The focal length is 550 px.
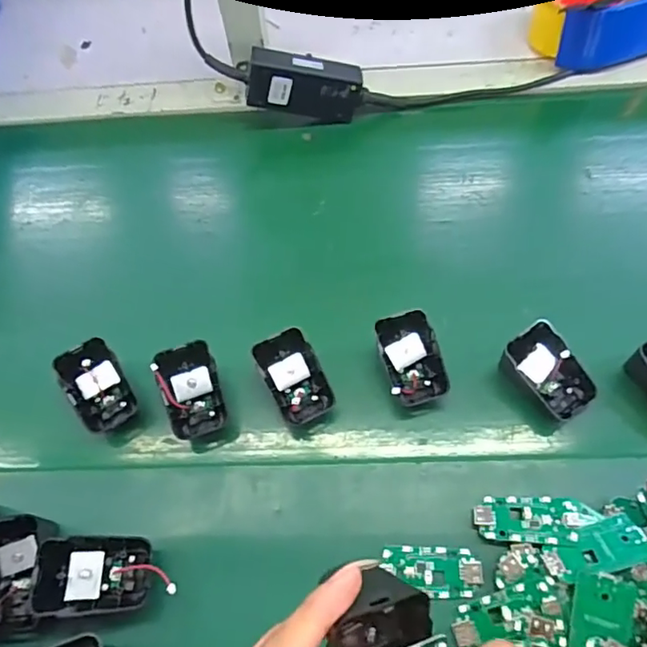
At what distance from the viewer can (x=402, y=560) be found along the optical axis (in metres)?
0.360

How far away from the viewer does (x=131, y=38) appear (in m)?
0.708

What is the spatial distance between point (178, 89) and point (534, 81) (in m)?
0.402

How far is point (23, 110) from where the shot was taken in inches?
25.00

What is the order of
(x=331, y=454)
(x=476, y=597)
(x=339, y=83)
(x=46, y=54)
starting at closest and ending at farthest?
(x=476, y=597), (x=331, y=454), (x=339, y=83), (x=46, y=54)

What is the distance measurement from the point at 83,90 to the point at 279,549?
0.576 metres

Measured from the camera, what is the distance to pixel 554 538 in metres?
0.349

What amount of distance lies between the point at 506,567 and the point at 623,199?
1.217 feet

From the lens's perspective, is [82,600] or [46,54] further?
[46,54]

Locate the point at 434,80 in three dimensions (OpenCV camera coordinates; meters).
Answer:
(0.125, -0.274, 0.617)

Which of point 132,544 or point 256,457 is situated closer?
point 132,544

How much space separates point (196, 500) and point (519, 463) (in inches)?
9.11

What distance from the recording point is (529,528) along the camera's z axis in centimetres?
35.6

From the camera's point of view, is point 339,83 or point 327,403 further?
point 339,83

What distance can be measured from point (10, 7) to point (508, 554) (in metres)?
0.930

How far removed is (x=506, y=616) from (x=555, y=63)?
555mm

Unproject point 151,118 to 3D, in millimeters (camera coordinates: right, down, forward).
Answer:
(-201, -240, 639)

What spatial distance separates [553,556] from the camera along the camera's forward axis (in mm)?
343

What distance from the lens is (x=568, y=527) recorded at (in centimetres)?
35.2

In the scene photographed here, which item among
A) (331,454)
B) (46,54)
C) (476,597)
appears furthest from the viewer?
(46,54)

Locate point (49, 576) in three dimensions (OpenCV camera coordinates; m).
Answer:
(-0.170, 0.157, 0.338)

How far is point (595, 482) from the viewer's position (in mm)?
374

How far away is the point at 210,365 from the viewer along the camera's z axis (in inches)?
16.60
